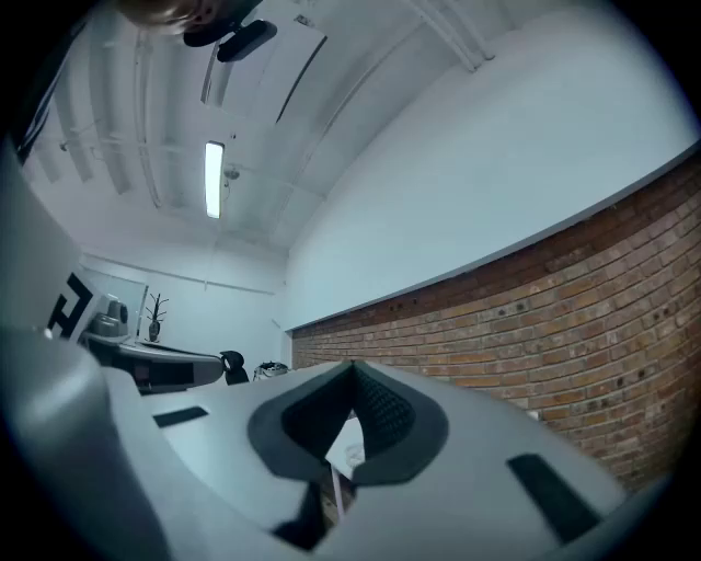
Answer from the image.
distance from camera to the spot at [290, 306]?
Answer:
8.6 feet
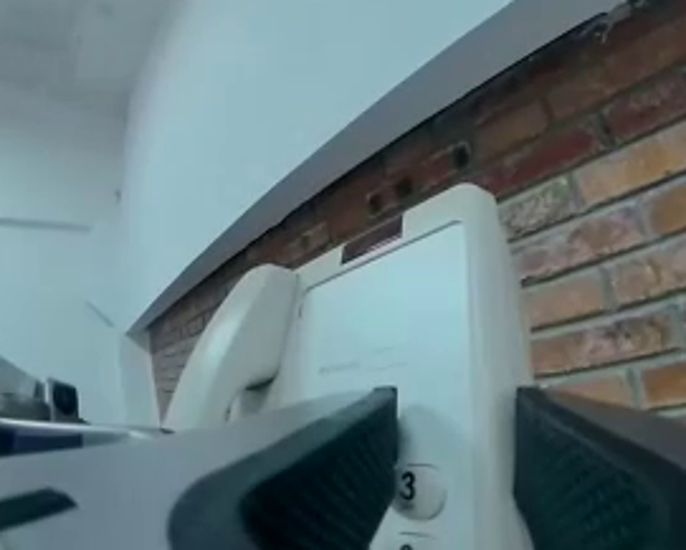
distance from camera to the spot at [591, 26]?
Answer:
1.1 feet
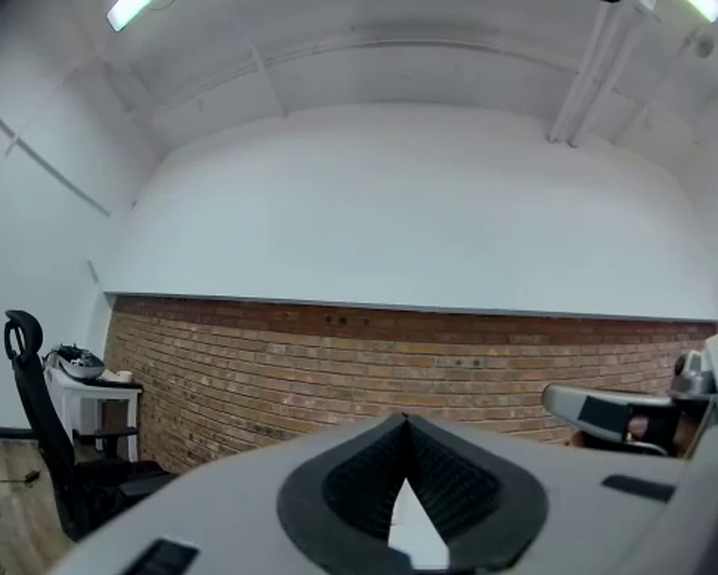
distance from camera to the spot at [355, 405]?
Answer:
3.1 feet
